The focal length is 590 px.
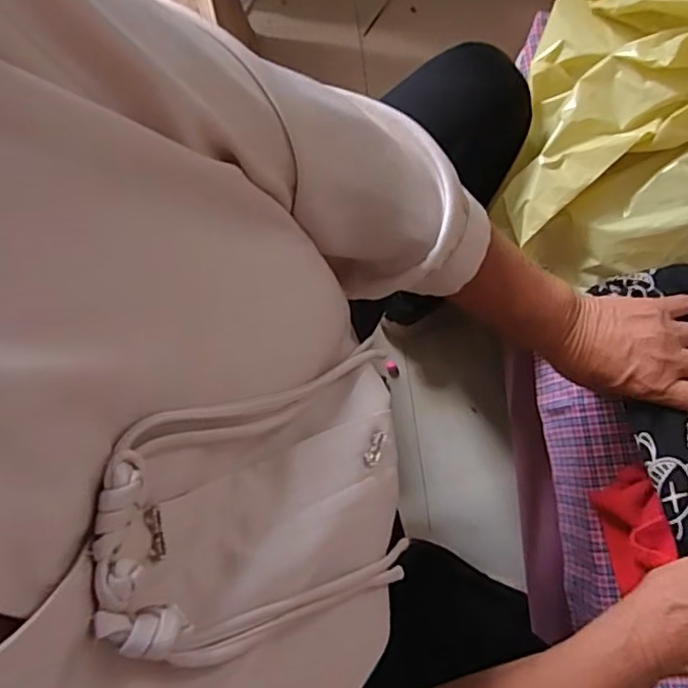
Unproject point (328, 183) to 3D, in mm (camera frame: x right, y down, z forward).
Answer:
(-6, -83, 303)

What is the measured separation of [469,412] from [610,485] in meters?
0.426

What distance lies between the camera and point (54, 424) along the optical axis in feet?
0.549

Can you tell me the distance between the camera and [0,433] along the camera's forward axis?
15.6cm

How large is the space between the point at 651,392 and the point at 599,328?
0.059m

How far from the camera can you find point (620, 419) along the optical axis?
0.493m

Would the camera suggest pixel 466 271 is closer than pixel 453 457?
Yes

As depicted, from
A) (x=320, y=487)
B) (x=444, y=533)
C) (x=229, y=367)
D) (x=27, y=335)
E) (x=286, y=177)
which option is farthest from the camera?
(x=444, y=533)

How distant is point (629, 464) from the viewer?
0.487 m

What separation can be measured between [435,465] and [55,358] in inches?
31.00

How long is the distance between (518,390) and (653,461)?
0.307 m

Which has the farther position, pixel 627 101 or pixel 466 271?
pixel 627 101

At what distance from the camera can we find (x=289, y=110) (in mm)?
279

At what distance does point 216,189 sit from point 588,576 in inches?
18.73

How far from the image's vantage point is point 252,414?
24.1 centimetres

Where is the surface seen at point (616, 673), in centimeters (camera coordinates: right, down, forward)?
(15.6, 18.6, 33.6)

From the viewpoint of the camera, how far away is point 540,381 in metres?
0.581

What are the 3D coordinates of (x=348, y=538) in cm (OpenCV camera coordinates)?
(0.4, 8.4, 26.5)

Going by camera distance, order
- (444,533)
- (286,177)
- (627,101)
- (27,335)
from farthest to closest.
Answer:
(444,533)
(627,101)
(286,177)
(27,335)

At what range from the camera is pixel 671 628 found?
0.336 m

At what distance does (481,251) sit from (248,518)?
8.89 inches

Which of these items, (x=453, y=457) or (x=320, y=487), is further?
(x=453, y=457)

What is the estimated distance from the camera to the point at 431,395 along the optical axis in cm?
92.5
